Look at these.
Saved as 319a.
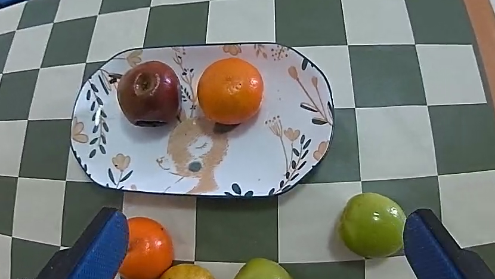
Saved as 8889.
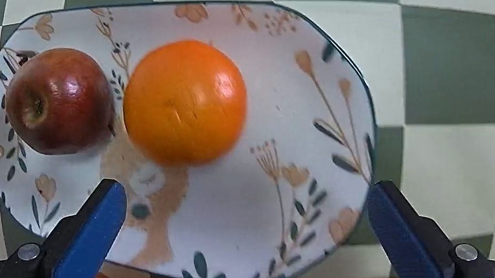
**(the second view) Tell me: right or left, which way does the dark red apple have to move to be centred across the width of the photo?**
Right.

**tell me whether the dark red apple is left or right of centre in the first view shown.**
Left.

